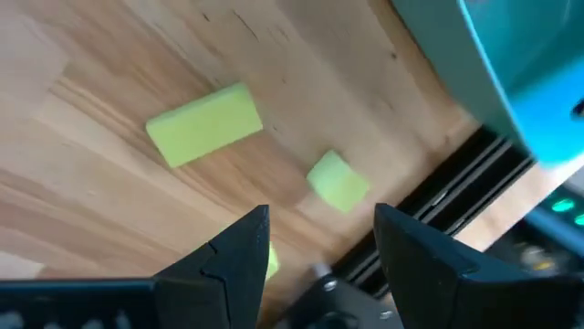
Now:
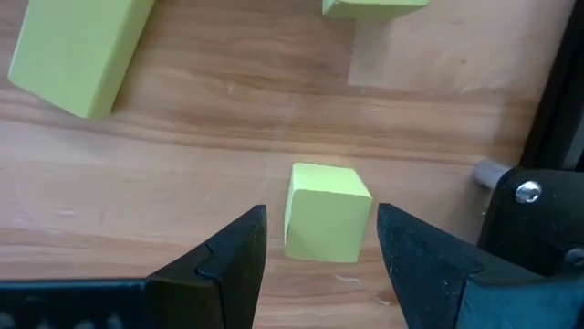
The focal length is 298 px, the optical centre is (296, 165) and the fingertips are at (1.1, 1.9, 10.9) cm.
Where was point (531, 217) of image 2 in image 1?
[325, 298]
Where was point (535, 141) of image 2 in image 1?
[343, 261]
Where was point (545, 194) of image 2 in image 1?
[335, 290]
